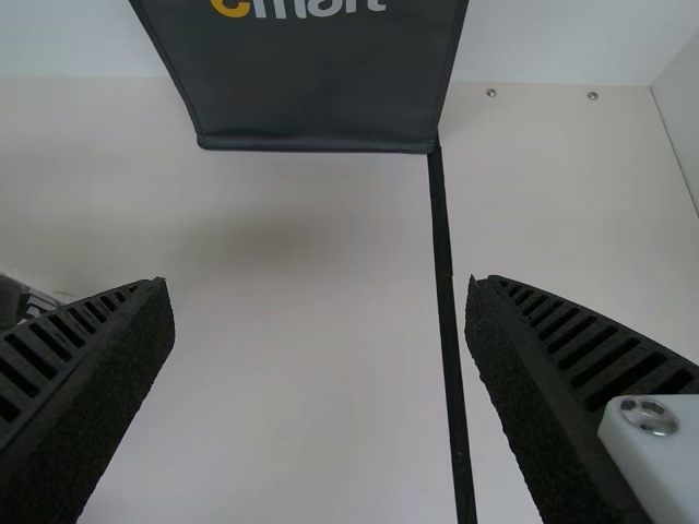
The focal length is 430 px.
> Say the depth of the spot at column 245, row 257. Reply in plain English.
The spot at column 245, row 257 has a depth from the camera of 0.469m.
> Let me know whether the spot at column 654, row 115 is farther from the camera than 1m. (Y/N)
N.
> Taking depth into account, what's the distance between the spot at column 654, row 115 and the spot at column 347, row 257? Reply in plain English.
As the crow flies, the spot at column 654, row 115 to the spot at column 347, row 257 is 0.464m.
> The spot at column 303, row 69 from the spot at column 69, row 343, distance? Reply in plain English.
The segment joining the spot at column 303, row 69 and the spot at column 69, row 343 has a length of 0.406m.
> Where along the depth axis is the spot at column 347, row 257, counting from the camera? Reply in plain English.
The distance between the camera and the spot at column 347, row 257 comes out to 0.472m.
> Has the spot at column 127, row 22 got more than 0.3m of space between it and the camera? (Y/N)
Y.
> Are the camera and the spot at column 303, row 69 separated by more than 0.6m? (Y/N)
N.
